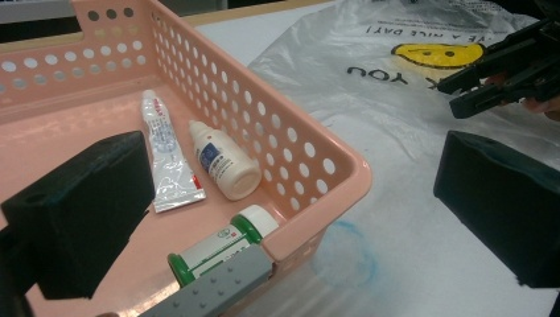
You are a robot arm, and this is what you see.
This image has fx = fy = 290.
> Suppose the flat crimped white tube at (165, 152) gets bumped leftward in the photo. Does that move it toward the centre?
No
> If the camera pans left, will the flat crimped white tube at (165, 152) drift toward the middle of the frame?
Yes
